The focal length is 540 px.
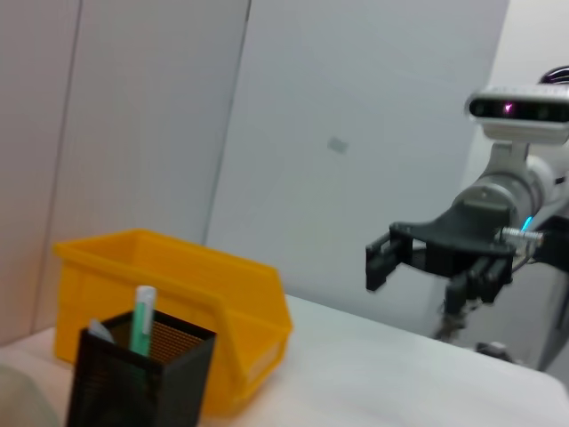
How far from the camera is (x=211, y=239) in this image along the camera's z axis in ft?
3.216

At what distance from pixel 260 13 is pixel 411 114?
302 millimetres

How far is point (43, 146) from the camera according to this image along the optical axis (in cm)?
53.4

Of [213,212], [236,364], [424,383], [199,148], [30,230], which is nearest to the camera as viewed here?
[236,364]

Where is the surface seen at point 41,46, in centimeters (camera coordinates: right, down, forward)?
(-21.6, -15.4, 49.8)

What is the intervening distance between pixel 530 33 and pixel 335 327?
193.3cm

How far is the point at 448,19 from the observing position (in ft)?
2.752

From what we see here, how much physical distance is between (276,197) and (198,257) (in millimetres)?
340

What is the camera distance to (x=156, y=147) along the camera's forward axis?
0.738 metres

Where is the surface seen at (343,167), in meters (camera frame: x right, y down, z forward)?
(0.109, -0.081, 0.908)

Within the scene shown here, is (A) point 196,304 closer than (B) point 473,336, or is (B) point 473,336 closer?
(A) point 196,304

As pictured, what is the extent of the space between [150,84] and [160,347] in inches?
14.61

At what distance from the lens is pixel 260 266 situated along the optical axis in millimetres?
605

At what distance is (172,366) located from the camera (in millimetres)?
365

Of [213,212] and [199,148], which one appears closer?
[199,148]

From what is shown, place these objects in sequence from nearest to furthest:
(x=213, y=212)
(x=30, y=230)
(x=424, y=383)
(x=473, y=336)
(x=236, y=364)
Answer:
1. (x=236, y=364)
2. (x=30, y=230)
3. (x=424, y=383)
4. (x=213, y=212)
5. (x=473, y=336)

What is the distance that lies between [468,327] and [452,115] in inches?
72.37

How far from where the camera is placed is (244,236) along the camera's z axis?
3.163ft

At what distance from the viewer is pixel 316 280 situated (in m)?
0.941

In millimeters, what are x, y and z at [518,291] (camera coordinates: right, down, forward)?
(1054, 332, 2401)

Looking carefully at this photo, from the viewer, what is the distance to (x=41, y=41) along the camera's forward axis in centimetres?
49.7

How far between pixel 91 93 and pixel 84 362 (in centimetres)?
31.4

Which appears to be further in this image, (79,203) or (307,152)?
(307,152)
